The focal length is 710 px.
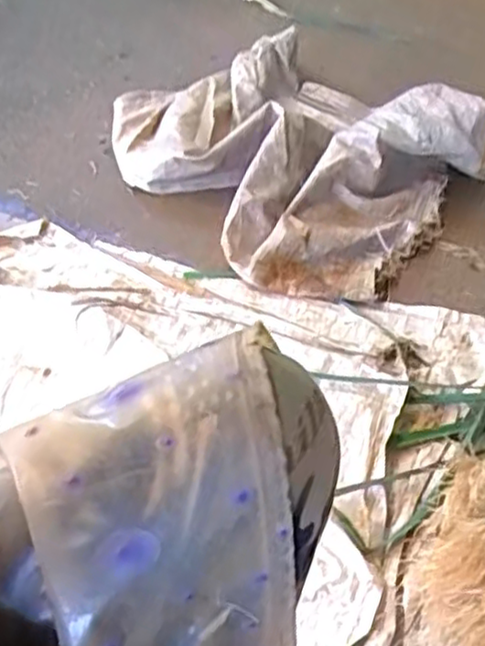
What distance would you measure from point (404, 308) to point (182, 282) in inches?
12.31

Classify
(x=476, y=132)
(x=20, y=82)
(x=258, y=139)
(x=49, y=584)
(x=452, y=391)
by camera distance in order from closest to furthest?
1. (x=49, y=584)
2. (x=452, y=391)
3. (x=476, y=132)
4. (x=258, y=139)
5. (x=20, y=82)

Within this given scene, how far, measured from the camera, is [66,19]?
161.1 cm

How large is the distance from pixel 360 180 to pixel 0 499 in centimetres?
80.4

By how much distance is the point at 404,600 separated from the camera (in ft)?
2.074

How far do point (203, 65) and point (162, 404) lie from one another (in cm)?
117.3

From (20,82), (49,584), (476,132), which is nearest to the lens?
(49,584)

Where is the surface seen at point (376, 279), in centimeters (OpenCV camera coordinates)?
(18.4, -5.9, 97.5)

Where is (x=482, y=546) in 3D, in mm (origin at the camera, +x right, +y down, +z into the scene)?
(204, 190, 582)

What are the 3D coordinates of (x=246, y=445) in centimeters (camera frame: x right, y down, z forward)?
(0.2, 5.8, 33.6)

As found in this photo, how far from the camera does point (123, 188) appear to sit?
1.186 meters

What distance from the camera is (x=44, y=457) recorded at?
34.2 cm

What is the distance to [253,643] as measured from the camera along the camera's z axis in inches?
14.29

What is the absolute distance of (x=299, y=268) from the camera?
39.60 inches

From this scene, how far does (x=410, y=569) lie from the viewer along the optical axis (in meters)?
0.644

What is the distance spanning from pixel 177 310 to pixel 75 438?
0.641 m

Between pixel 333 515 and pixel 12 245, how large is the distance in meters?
0.640

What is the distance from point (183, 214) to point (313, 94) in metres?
0.312

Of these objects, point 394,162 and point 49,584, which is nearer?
point 49,584

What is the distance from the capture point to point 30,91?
141.9 cm

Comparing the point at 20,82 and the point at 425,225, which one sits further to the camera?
the point at 20,82

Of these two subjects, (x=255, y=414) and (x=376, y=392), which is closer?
(x=255, y=414)

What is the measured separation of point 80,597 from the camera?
0.322 metres
